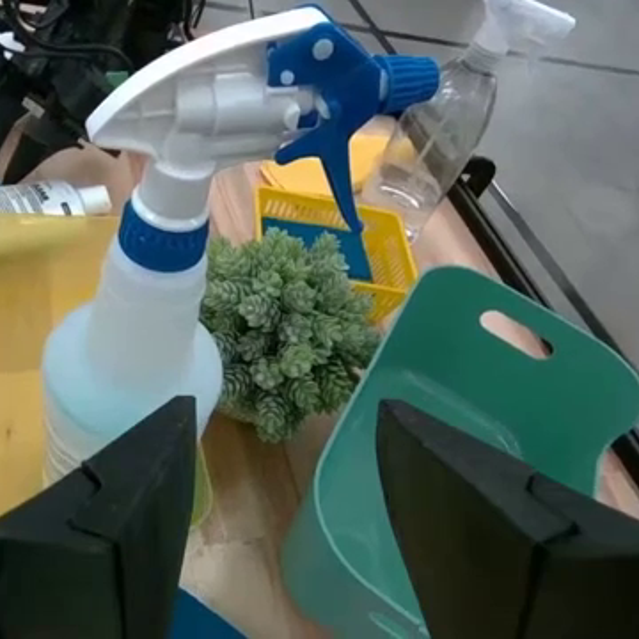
Prompt: Sweeping sideways from the photo's centre, which direction gets you to the edge without ever passing the teal basket at pixel 551,407, left or right?
[a] left
[b] right
Response: a

Prompt: If someone looks at this photo as it is, which side, right or left, should they search for the teal basket at pixel 551,407?
[a] right
[b] left
Response: a

